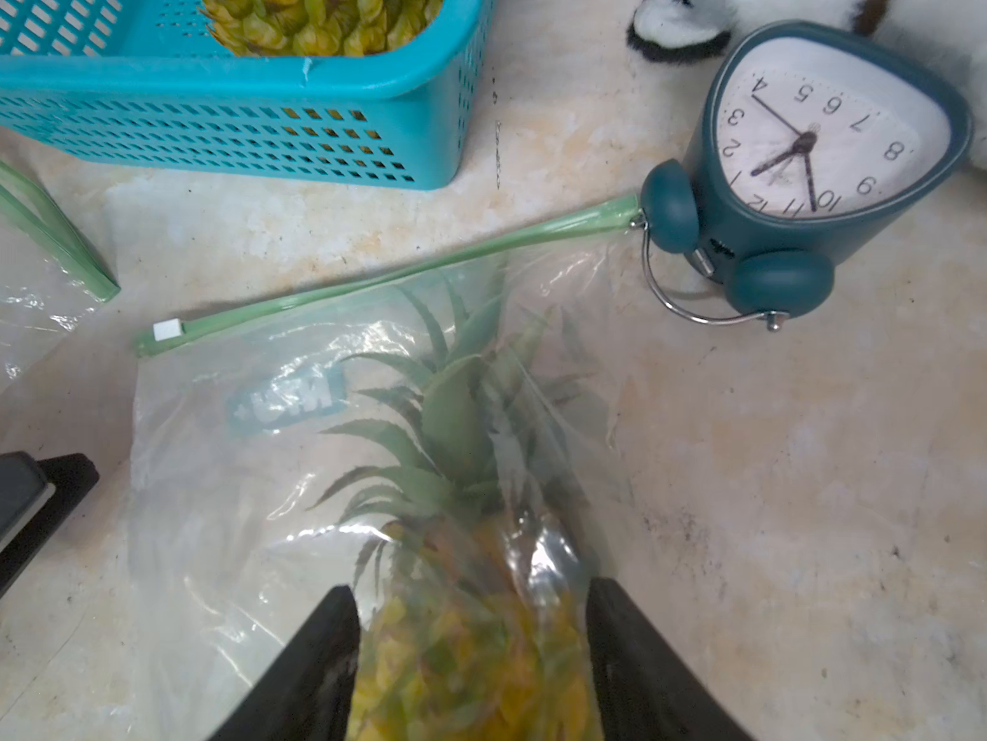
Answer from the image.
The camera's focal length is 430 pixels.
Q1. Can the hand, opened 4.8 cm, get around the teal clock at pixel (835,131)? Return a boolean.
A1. false

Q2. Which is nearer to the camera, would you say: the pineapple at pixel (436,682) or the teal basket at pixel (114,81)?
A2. the pineapple

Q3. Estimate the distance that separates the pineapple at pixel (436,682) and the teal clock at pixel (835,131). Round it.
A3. 22 cm

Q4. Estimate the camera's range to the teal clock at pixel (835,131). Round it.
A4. 16 cm

